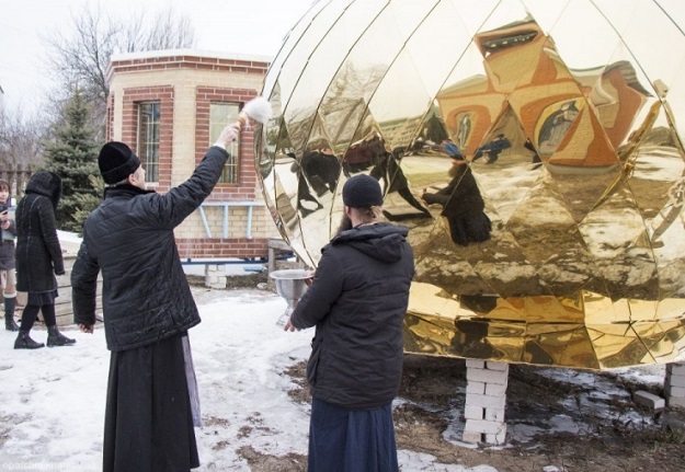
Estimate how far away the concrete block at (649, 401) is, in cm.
532.0
